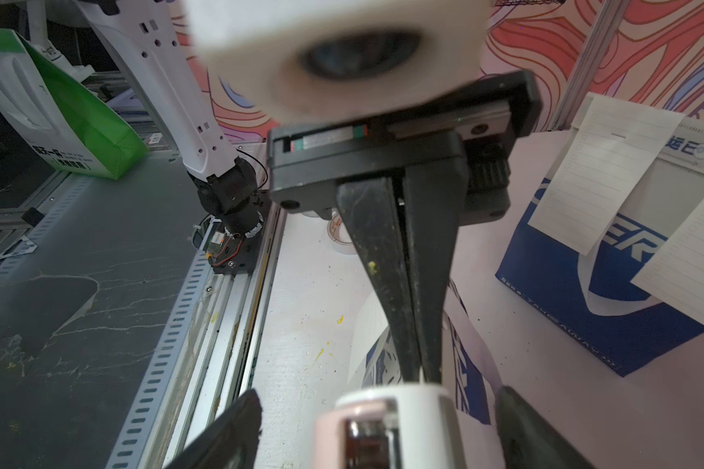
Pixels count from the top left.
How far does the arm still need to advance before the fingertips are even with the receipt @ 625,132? 23.2 cm.
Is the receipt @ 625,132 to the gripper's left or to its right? Right.
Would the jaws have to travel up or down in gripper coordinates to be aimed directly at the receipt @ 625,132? Up.
